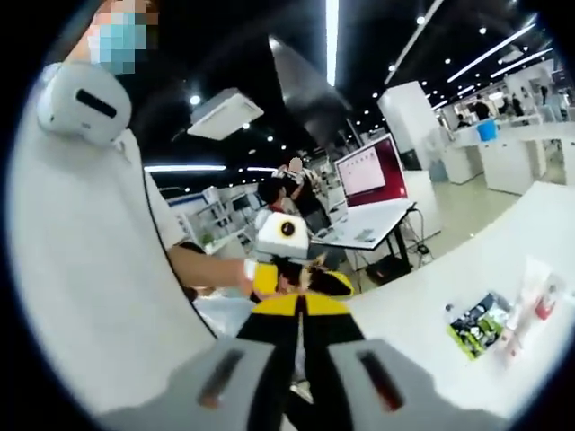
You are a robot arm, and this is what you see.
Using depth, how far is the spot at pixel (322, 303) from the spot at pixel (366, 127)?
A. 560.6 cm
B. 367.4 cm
A. 560.6 cm
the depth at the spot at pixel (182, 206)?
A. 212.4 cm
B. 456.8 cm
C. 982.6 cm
B. 456.8 cm
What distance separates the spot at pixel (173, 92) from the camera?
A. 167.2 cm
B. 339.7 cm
A. 167.2 cm
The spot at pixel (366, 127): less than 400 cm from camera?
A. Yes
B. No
B. No
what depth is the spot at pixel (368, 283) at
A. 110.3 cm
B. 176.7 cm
B. 176.7 cm
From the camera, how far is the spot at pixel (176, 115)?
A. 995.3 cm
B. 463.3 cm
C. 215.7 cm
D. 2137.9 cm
C. 215.7 cm
